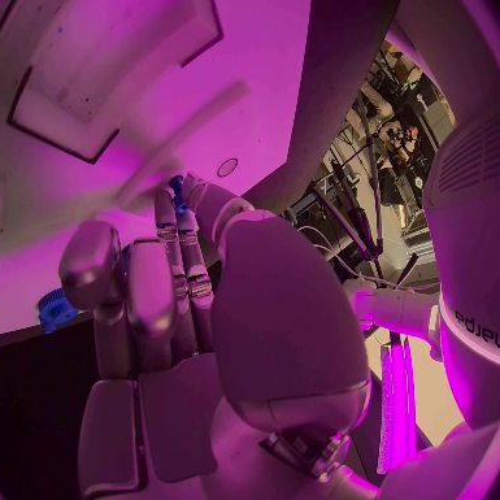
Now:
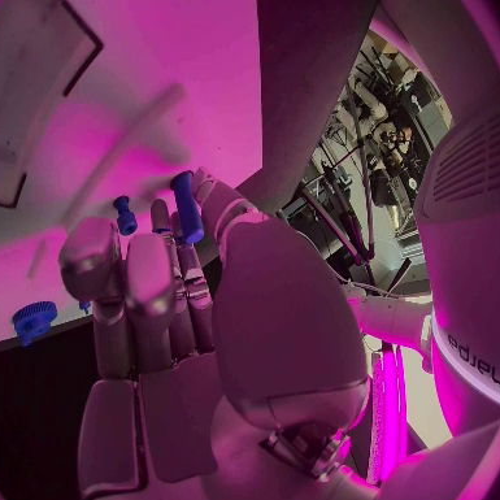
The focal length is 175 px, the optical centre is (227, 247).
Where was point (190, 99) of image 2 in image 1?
[248, 94]
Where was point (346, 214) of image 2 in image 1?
[355, 211]
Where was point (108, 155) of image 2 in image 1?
[175, 133]
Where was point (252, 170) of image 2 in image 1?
[278, 163]
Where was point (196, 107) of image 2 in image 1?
[251, 102]
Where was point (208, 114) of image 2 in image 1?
[257, 110]
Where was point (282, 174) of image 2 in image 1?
[300, 170]
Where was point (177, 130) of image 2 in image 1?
[234, 120]
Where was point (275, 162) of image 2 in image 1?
[296, 158]
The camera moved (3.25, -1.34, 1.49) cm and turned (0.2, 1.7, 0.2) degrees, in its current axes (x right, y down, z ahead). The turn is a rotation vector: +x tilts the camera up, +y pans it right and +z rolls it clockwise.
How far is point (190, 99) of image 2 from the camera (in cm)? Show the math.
Match in image 1: (248, 94)
Lens distortion: too large to triangulate
Depth ≈ 8.6 cm
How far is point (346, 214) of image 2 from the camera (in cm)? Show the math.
Match in image 1: (355, 211)
Lens distortion: too large to triangulate
Depth ≈ 59.5 cm
